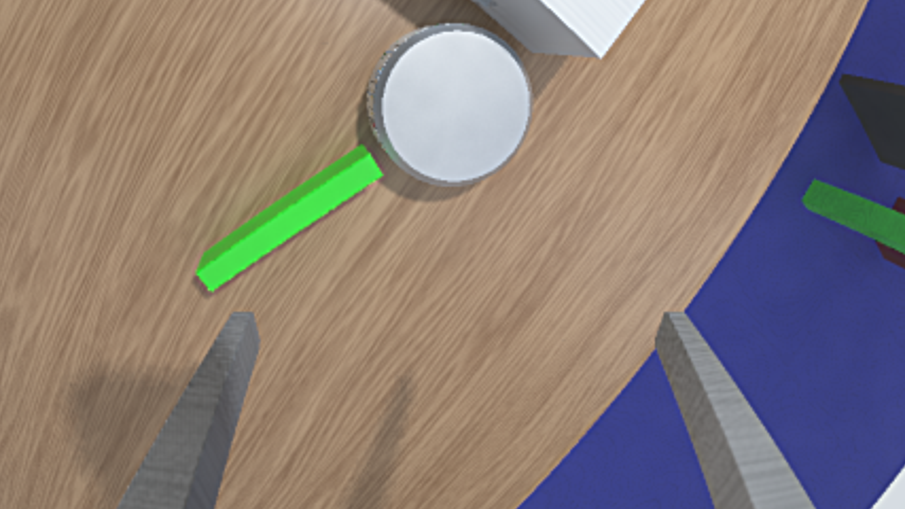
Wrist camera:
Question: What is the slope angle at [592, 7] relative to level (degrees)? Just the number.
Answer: 0

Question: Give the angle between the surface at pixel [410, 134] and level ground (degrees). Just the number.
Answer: 0

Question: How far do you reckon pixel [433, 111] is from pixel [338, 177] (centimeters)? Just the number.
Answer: 5.8

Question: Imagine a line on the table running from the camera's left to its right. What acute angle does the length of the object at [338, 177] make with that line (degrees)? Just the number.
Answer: 30

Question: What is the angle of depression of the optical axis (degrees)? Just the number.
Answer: 64

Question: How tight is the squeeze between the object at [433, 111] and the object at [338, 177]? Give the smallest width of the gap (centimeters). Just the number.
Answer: 0.8

